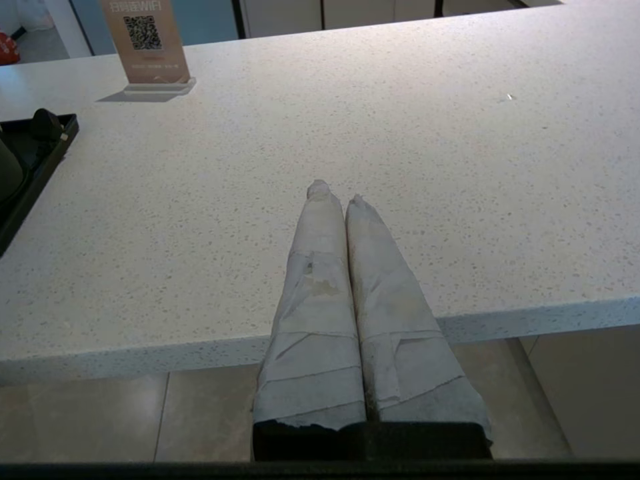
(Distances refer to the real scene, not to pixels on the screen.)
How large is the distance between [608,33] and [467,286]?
0.55 metres

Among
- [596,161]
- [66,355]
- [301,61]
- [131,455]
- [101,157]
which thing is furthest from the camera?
[131,455]

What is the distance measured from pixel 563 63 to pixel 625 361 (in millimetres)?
536

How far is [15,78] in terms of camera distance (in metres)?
0.66

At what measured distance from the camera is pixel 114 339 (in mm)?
302

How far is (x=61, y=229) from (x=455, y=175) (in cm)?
37.6

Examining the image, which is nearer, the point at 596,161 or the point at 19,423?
the point at 596,161

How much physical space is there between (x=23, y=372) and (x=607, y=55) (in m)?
0.74

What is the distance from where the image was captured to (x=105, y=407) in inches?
48.75

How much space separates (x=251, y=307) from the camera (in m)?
0.31

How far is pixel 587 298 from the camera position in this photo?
12.10 inches

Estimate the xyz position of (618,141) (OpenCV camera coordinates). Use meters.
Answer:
(0.300, -0.100, 0.435)

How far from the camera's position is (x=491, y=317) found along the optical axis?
30.9 centimetres

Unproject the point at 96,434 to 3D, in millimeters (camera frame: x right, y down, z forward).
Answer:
(-633, 551, 1184)

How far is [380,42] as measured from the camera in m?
0.66

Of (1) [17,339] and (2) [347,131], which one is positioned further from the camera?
(2) [347,131]

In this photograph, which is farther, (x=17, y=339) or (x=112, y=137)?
(x=112, y=137)

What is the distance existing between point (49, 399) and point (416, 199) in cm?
135.0

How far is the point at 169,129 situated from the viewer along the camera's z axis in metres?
0.51

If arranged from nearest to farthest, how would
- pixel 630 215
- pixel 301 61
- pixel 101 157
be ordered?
pixel 630 215 → pixel 101 157 → pixel 301 61

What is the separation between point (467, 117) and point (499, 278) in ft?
0.77

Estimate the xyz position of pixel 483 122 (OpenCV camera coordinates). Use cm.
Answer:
(18.1, -13.0, 47.7)

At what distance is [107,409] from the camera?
4.041 ft
